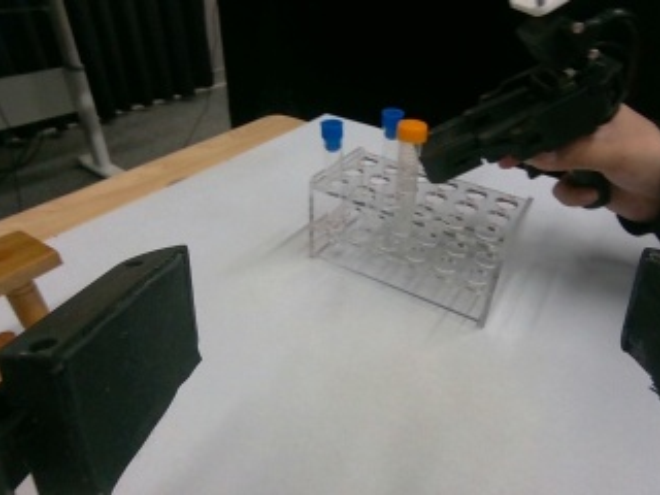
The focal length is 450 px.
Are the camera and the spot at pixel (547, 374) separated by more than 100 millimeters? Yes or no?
Yes.

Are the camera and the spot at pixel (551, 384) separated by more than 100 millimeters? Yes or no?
Yes.

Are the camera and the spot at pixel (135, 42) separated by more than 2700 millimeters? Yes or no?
No.

